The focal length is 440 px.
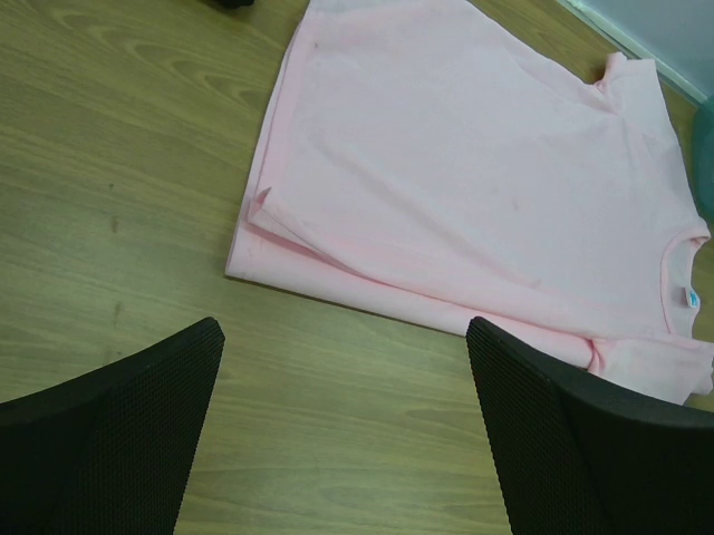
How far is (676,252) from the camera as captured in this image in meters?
0.574

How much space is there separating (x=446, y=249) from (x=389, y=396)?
0.469 ft

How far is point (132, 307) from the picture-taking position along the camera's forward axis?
0.288m

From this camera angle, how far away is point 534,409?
9.3 centimetres

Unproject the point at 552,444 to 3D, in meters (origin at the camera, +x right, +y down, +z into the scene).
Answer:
(0.038, 0.033, 0.084)

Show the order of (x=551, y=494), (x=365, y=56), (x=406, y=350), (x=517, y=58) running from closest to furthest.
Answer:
1. (x=551, y=494)
2. (x=406, y=350)
3. (x=365, y=56)
4. (x=517, y=58)

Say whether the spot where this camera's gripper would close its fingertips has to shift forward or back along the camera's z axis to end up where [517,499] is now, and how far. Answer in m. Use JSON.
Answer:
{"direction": "back", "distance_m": 0.045}

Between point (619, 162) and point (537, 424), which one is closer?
point (537, 424)

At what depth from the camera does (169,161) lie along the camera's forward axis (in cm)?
31.2

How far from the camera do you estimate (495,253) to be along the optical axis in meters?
0.432

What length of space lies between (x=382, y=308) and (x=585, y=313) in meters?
0.249

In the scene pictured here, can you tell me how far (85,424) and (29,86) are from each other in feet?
0.991

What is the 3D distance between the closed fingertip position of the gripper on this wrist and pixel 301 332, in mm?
194

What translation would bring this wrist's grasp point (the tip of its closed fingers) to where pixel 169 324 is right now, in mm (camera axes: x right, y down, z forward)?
(-124, 19, 147)

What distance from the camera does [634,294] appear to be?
0.521 metres

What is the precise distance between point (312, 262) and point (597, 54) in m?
0.505

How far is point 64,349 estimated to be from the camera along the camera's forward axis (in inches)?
10.54

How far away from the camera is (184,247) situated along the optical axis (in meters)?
0.308

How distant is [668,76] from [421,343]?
0.595m

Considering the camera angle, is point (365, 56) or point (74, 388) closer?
point (74, 388)

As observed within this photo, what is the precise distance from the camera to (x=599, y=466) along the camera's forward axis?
0.222ft

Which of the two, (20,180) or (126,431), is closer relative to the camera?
(126,431)

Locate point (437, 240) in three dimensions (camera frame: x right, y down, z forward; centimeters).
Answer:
(7.1, -3.1, 40.2)

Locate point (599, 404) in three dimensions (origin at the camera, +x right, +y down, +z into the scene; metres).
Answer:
(0.041, 0.022, 0.074)

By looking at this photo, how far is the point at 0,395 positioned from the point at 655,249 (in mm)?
670

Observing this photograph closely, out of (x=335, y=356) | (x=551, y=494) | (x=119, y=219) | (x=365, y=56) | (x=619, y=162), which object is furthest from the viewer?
(x=619, y=162)

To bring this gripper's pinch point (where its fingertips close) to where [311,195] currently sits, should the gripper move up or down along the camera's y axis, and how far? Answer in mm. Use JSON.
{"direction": "up", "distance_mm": 80}
